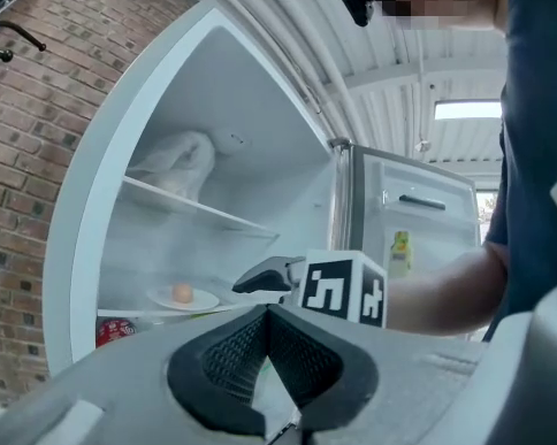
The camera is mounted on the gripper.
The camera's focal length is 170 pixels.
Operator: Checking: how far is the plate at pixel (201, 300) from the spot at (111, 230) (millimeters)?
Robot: 328
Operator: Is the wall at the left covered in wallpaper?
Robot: No, it's bare brick.
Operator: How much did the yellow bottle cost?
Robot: Can't tell from a photo.
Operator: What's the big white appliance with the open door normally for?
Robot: Keeping food and drinks cold.
